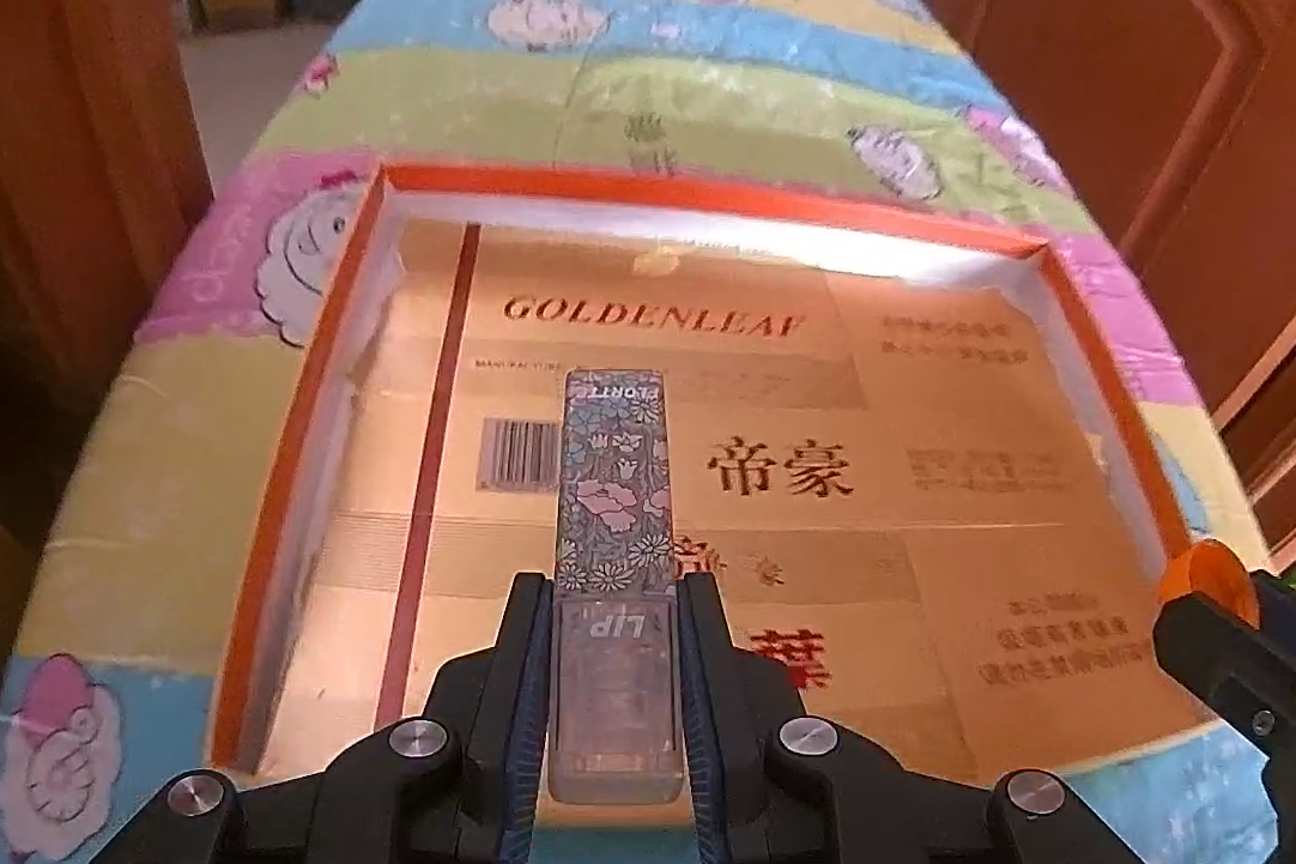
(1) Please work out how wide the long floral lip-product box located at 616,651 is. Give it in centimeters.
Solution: 1.8 centimeters
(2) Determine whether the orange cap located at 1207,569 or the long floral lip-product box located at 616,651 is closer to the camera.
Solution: the long floral lip-product box
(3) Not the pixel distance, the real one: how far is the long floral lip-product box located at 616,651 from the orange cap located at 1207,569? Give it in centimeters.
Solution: 14.2 centimeters
